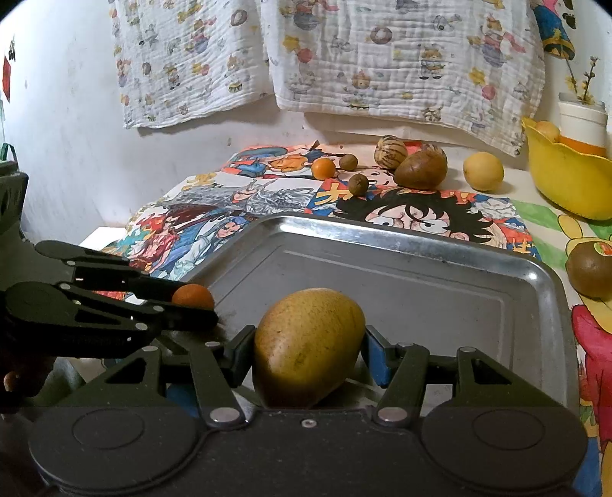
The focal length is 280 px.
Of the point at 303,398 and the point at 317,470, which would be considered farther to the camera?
the point at 303,398

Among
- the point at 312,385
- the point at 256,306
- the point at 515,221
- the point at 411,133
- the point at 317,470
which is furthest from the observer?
the point at 411,133

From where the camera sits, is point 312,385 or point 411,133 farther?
point 411,133

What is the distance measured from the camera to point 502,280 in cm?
19.6

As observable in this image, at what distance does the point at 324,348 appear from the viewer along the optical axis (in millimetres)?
110

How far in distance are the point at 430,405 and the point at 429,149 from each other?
1.148 ft

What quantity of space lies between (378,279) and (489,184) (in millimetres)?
239

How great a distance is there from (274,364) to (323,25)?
0.489 m

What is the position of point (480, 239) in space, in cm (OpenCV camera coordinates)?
(17.4, -2.5, 25.4)

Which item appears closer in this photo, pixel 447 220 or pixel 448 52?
pixel 447 220

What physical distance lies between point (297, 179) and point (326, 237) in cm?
17.1

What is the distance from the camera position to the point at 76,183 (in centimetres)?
95.7

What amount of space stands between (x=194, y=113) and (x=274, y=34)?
11.50 inches

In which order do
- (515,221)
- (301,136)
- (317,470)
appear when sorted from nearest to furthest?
(317,470), (515,221), (301,136)

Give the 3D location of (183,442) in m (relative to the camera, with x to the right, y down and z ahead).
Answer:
(-0.024, 0.035, 0.044)

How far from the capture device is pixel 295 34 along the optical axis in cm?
35.0

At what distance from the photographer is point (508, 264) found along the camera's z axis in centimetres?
19.8

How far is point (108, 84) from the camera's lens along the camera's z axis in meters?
0.584

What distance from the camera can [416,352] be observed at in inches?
3.45

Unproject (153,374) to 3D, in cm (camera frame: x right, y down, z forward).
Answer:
(-4.4, 3.1, 6.7)

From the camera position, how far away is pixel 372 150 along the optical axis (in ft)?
1.573

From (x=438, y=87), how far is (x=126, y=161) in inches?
35.34

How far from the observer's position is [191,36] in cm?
43.2
